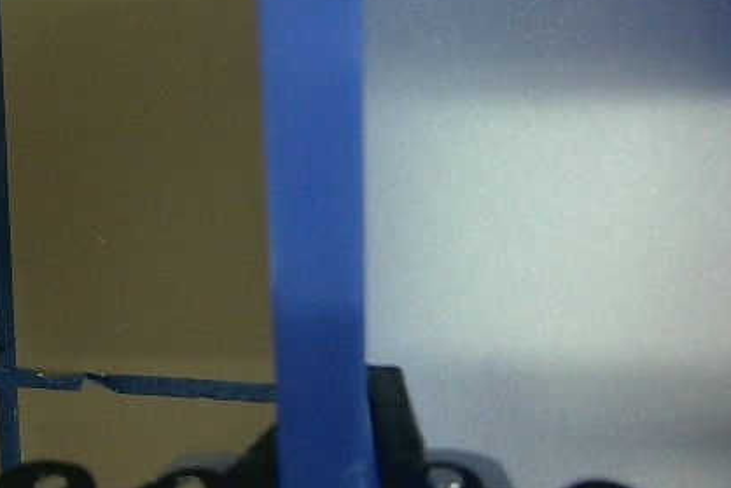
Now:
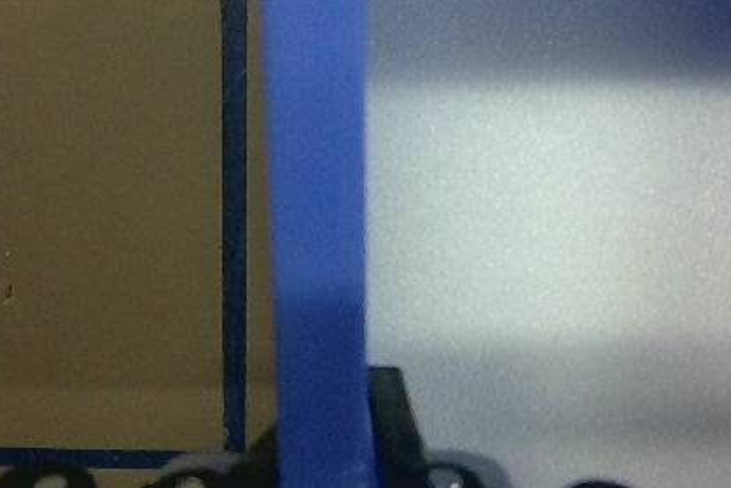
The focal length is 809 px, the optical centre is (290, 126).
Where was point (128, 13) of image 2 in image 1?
out of view
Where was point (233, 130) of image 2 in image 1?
out of view
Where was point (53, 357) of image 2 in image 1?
out of view
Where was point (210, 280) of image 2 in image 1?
out of view
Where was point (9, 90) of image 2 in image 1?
out of view
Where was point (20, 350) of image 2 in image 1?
out of view
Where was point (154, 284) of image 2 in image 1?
out of view
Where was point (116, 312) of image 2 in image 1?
out of view
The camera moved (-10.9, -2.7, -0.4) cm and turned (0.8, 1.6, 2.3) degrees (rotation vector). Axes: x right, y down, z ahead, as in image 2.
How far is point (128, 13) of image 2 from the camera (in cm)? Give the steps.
In image 1: out of view, so can't triangulate
Estimated depth ≈ 31.5 cm
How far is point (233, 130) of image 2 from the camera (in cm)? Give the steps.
In image 1: out of view, so can't triangulate
Estimated depth ≈ 32.7 cm
